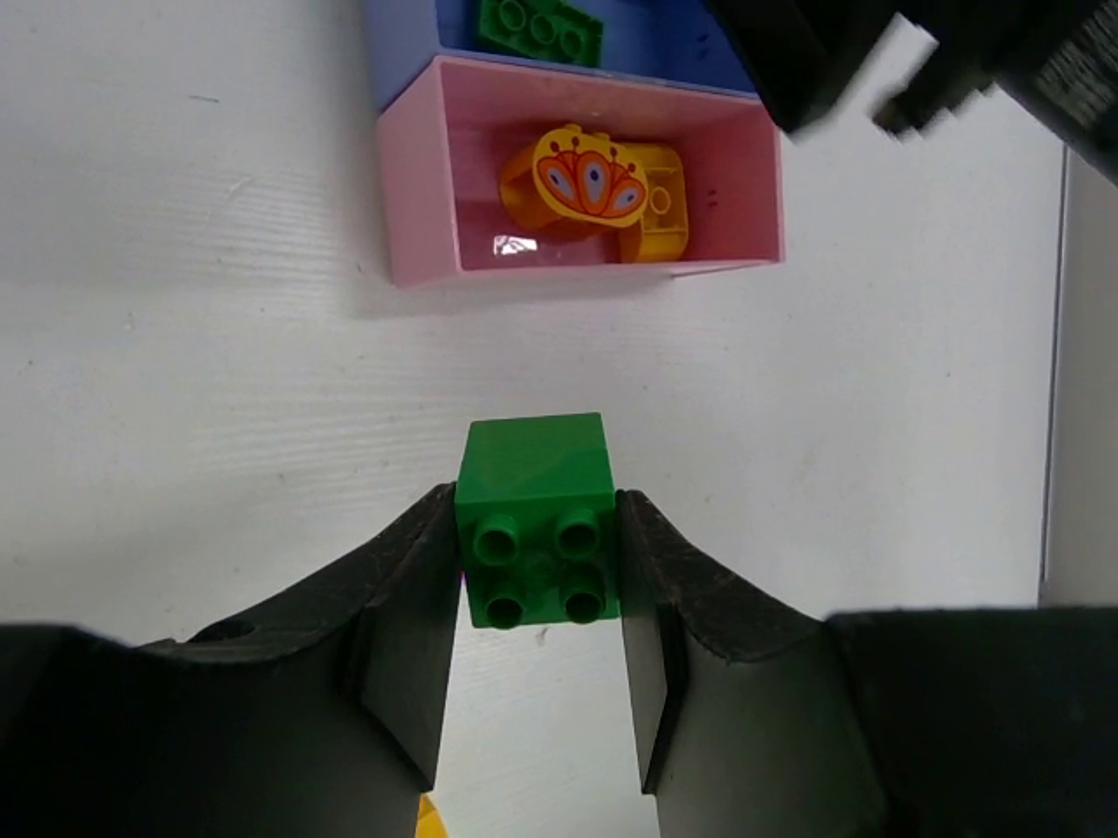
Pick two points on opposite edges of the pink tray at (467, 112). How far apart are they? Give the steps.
Real span ≈ 17.8 cm
Edges: (381, 173), (777, 156)
Span in the image = √((777 − 381)² + (173 − 156)²) = 396 px
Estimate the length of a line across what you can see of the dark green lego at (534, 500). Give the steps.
Real span ≈ 4.7 cm
Edges: (529, 417), (542, 621)
Span in the image = √((542 − 529)² + (621 − 417)²) = 204 px
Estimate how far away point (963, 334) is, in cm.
55.0
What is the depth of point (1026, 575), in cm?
64.3
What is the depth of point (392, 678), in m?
0.087
